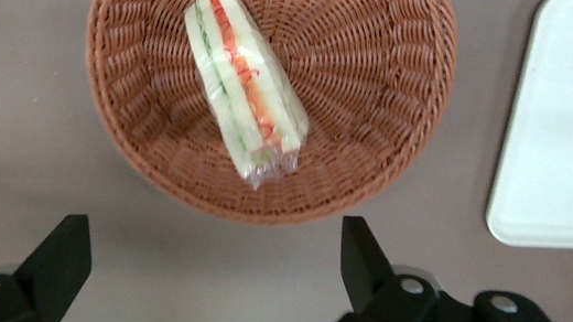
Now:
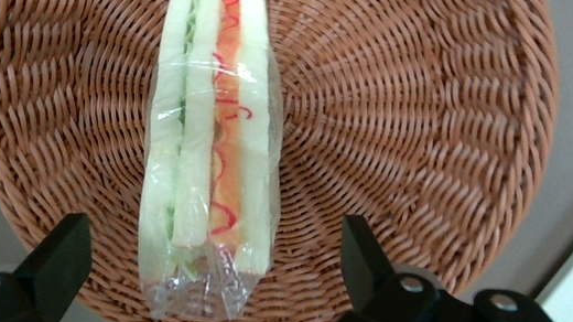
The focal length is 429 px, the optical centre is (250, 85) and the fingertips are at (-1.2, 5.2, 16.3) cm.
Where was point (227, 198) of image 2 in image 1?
[265, 119]
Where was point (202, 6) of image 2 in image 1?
[205, 23]
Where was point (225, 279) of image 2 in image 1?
[280, 156]
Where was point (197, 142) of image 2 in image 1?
[237, 99]
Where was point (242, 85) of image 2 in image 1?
[247, 58]
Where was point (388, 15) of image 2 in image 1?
out of view
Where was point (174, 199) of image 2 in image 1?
[239, 132]
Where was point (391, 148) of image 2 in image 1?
[363, 76]
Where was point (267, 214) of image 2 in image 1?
[288, 119]
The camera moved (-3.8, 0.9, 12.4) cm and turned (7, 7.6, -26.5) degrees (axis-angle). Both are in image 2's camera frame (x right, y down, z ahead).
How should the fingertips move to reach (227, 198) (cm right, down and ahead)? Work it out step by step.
In image 1: (265, 119)
Lens distortion: small
Corrected for the turn = (265, 119) rotated by (-7, -7.6, 26.5) degrees = (180, 161)
Shift in x = 180 - 227 = -47 px
Pixels from centre = 180 - 250 = -70 px
Depth = (focal length · move right - pixels from centre · move ahead) / shift = (429 · (-3.8) - (-70) · 12.4) / (-47) = (-1630.2 - (-868)) / (-47) = -762.2 / (-47) = 16.2 cm
Right of the camera = (x - centre x) · depth / focal length = (227 - 250) · 16.2 / 429 = -0.9 cm
Down from the camera = (y - centre y) · depth / focal length = (198 - 85) · 16.2 / 429 = 4.3 cm
Offset = (right, down, depth) - fingertips = (-0.9, 4.3, 16.2) - (-1.2, 5.2, 16.3) = (0.3, -0.9, -0.1) cm
Would the fingertips close on that exact spot? yes
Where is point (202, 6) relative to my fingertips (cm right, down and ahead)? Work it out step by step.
In image 1: (205, 23)
Lens distortion: small
Corrected for the turn = (205, 23) rotated by (-7, -7.6, 26.5) degrees = (170, 47)
Shift in y = 47 - 6 = 41 px
Pixels from centre = 47 - 85 = -38 px
Depth = (focal length · move down - pixels from centre · move ahead) / shift = (429 · 0.9 - (-38) · 12.4) / 41 = (386.1 - (-471.2)) / 41 = 857.3 / 41 = 20.9 cm
Right of the camera = (x - centre x) · depth / focal length = (202 - 250) · 20.9 / 429 = -2.3 cm
Down from the camera = (y - centre y) · depth / focal length = (6 - 85) · 20.9 / 429 = -3.8 cm
Offset = (right, down, depth) - fingertips = (-2.3, -3.8, 20.9) - (-1.2, 5.2, 16.3) = (-1.1, -9.0, 4.6) cm
Would the fingertips close on that exact spot? no
